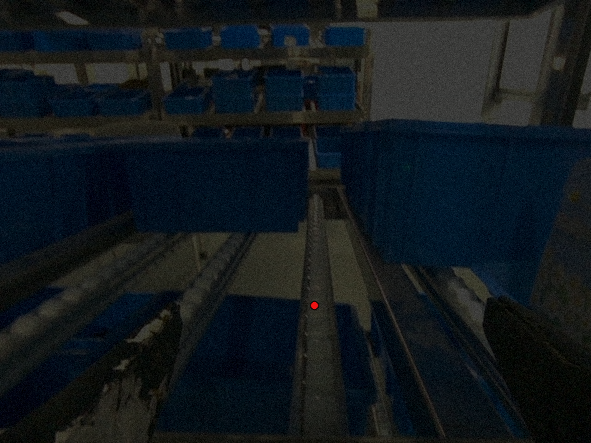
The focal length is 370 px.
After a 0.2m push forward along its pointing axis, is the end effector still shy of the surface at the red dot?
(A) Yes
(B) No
(A)
